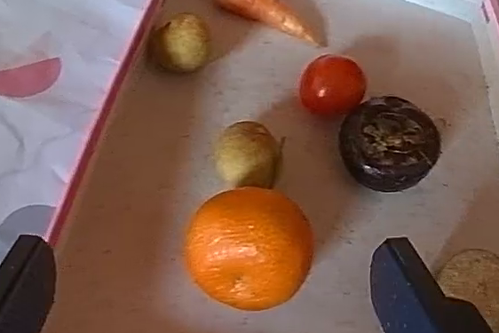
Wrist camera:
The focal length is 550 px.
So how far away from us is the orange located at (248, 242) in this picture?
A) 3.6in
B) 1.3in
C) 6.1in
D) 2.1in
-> C
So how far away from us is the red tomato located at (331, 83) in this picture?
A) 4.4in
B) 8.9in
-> B
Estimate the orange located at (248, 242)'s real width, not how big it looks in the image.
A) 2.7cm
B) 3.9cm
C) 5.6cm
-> B
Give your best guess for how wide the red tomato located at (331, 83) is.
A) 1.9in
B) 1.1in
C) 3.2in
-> B
